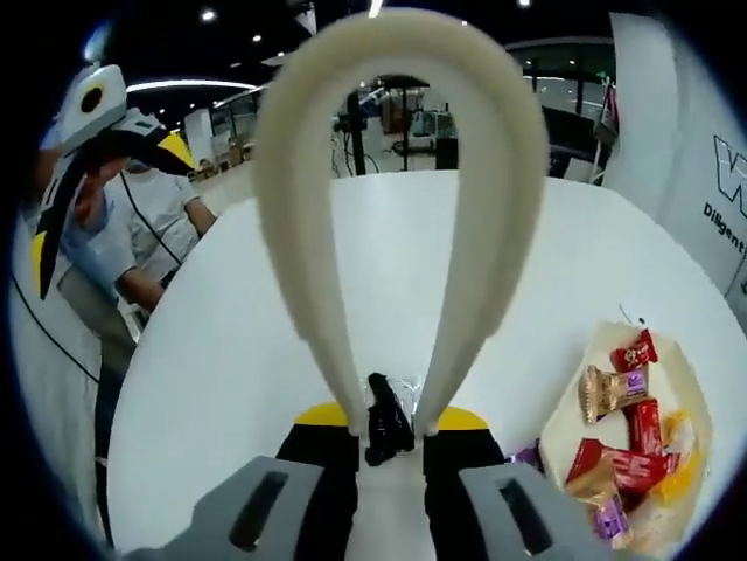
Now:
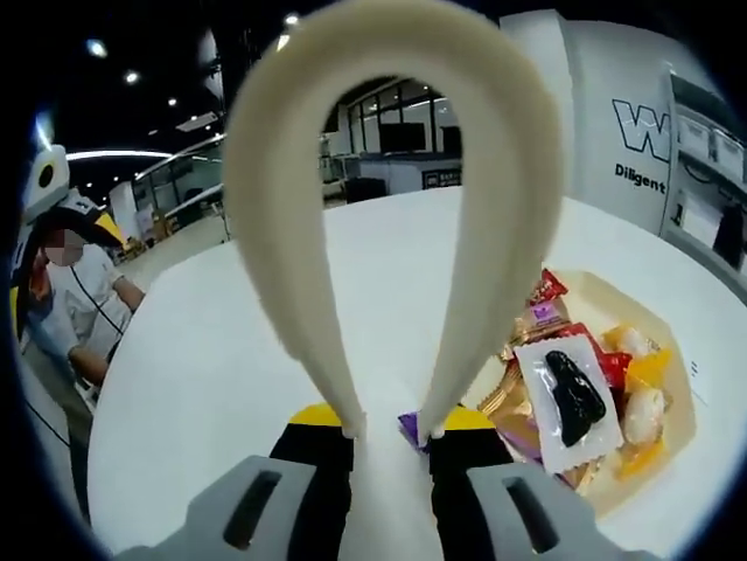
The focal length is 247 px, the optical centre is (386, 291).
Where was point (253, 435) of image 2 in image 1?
hidden
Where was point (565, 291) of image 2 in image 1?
[655, 359]
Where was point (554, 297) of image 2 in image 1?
[644, 362]
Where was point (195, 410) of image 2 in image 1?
[254, 393]
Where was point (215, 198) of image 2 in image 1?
hidden
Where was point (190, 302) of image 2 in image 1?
[262, 249]
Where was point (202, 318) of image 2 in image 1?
[274, 274]
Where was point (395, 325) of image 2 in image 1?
[499, 346]
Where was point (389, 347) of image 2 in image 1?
[489, 373]
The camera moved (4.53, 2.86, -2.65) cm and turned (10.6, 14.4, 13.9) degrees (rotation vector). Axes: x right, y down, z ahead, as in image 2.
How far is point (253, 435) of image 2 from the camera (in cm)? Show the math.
Match in image 1: hidden, so can't triangulate
Depth by eye: about 12.2 cm
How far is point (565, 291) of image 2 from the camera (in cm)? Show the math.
Match in image 1: (655, 359)
Lens distortion: too large to triangulate
Depth by eye: about 17.3 cm
